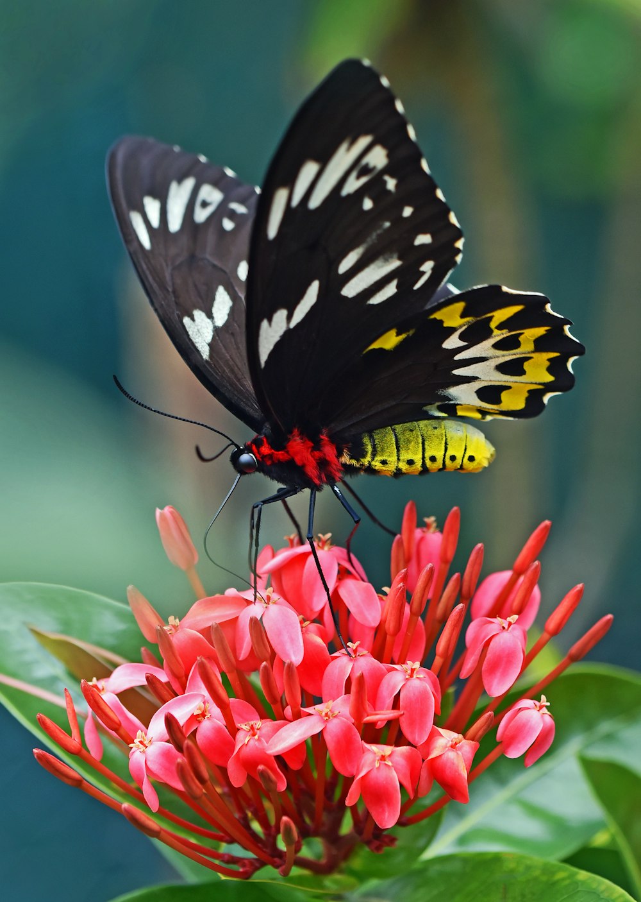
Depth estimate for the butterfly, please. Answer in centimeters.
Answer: 27.9
